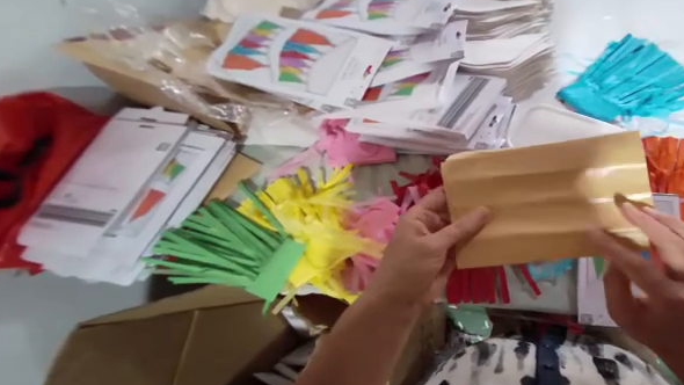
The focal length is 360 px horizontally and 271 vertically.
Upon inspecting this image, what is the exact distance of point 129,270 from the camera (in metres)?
0.780

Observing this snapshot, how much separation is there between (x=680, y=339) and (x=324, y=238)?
1.651ft

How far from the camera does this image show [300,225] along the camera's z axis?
64.7cm

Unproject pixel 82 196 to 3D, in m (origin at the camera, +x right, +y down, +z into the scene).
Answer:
(-0.386, 0.003, 0.799)

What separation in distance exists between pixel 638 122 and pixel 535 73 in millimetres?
221

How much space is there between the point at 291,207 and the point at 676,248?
1.952ft

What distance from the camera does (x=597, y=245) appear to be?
24.1 centimetres

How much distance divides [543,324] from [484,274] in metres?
0.136

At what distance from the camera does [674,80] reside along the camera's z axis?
486 mm

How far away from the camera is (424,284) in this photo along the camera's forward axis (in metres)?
0.299

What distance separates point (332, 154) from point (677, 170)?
1.986 ft

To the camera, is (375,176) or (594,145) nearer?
(594,145)

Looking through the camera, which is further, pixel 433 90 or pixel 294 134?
pixel 294 134

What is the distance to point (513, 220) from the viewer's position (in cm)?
28.8

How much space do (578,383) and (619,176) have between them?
29.0 cm

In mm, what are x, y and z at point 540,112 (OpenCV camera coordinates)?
(317, -181, 544)

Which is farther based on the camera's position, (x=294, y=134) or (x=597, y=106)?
(x=294, y=134)

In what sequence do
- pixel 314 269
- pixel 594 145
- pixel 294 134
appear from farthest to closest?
pixel 294 134 > pixel 314 269 > pixel 594 145

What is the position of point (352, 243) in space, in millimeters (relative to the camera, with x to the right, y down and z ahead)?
(18, 107, 625)

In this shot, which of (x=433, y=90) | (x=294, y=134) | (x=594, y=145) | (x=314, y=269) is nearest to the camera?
(x=594, y=145)

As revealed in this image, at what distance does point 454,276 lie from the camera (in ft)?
1.876

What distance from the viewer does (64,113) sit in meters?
0.863

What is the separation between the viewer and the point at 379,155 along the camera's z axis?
67.5 cm
